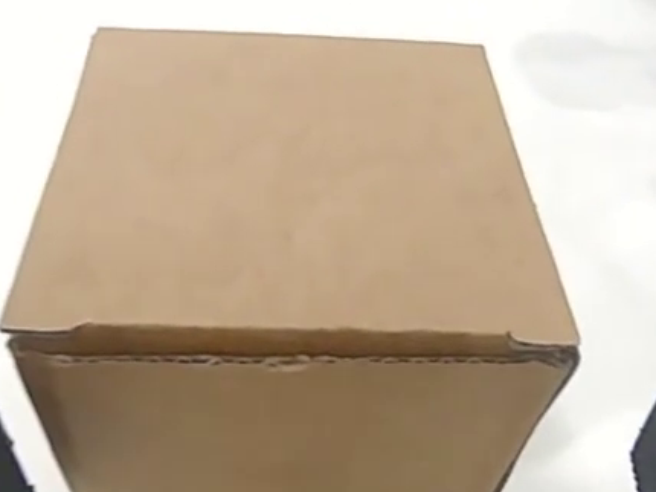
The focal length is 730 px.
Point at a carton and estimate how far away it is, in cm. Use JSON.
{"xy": [286, 310], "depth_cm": 10.0}
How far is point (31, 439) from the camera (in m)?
0.177
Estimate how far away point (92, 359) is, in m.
0.099
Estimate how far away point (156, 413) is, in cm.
11.1
